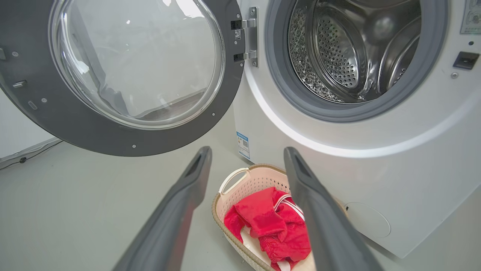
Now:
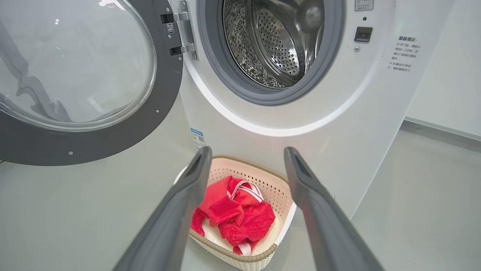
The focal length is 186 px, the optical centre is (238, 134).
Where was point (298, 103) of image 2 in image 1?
[367, 124]
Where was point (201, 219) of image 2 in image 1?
[240, 226]
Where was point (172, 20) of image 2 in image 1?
[239, 27]
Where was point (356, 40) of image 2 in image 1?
[455, 65]
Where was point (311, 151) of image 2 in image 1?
[373, 177]
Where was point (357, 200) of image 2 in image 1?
[419, 239]
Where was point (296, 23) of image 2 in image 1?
[362, 33]
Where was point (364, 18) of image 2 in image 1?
[471, 42]
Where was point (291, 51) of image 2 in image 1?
[350, 62]
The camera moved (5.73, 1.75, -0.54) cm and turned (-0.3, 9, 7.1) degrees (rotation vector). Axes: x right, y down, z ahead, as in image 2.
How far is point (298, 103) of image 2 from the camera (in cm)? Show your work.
Match in image 1: (367, 124)
Lens distortion: small
Without the rotation = (367, 124) rotated by (0.3, -9, -7.1) degrees = (326, 111)
Parallax in x = 326 - 298 = 28 px
Pixels from centre = 326 - 238 = 88 px
Depth = (focal length * move right - pixels from centre * move ahead) / parallax = (186 * 5.73 - 88 * (-0.54)) / 28 = (1065.78 - (-47.52)) / 28 = 1113.3 / 28 = 39.8 cm
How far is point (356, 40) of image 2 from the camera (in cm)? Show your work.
Match in image 1: (455, 65)
Lens distortion: too large to triangulate
Depth: about 27.3 cm
